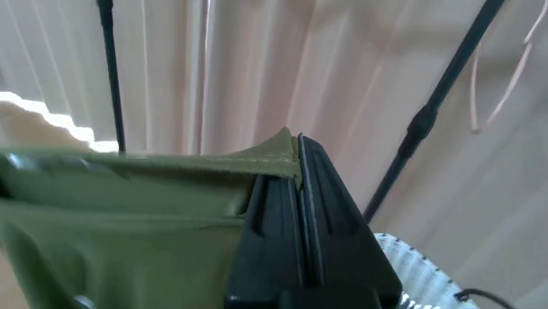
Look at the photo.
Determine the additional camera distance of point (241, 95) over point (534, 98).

22.8 centimetres.

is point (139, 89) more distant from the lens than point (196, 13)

Yep.

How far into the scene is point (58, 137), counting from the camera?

Estimated at 135.5 centimetres.

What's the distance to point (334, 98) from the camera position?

Roughly 81.3 centimetres.

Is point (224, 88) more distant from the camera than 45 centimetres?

Yep.

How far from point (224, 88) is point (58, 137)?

Approximately 99.5 centimetres.

